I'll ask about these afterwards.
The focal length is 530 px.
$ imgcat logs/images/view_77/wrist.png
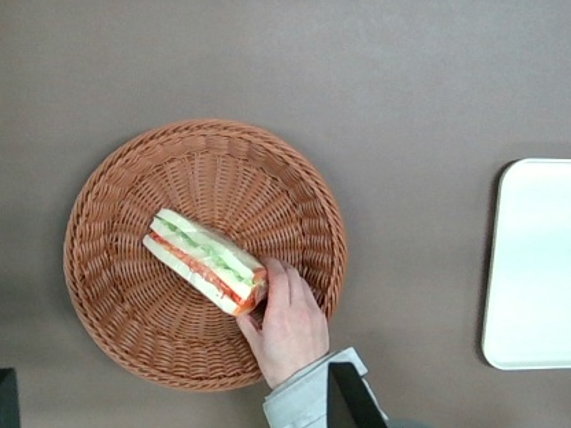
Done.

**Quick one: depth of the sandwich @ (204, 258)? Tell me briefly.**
I'd say 50.7 centimetres.

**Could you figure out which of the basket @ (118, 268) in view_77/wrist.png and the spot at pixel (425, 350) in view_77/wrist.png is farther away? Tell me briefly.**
My answer is the spot at pixel (425, 350) in view_77/wrist.png.

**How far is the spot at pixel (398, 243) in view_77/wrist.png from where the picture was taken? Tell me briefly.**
Close to 64.3 centimetres.

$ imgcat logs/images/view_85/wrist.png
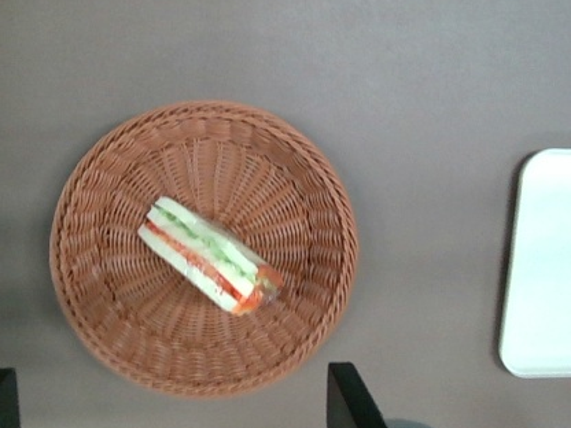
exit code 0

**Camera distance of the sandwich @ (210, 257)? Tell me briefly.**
It's 46.0 centimetres away.

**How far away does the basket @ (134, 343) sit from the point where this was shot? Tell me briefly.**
That's 53.3 centimetres.

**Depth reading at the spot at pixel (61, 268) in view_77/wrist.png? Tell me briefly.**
Somewhere near 58.2 centimetres.

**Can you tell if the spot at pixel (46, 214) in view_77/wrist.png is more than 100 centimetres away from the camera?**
No.

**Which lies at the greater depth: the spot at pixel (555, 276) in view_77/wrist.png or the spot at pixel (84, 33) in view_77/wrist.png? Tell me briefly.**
The spot at pixel (555, 276) in view_77/wrist.png, I'd say.

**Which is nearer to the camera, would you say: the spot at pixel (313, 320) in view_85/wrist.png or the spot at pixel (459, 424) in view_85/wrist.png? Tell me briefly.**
The spot at pixel (313, 320) in view_85/wrist.png, it seems.

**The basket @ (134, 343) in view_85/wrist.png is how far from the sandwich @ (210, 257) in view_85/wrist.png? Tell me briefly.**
Around 14.8 centimetres.

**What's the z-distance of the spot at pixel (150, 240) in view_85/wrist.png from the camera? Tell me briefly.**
The spot at pixel (150, 240) in view_85/wrist.png sits about 49.6 centimetres away.

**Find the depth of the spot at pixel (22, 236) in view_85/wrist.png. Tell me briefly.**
Looks like 52.6 centimetres.

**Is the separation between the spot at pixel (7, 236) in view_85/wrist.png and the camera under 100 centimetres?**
Yes.

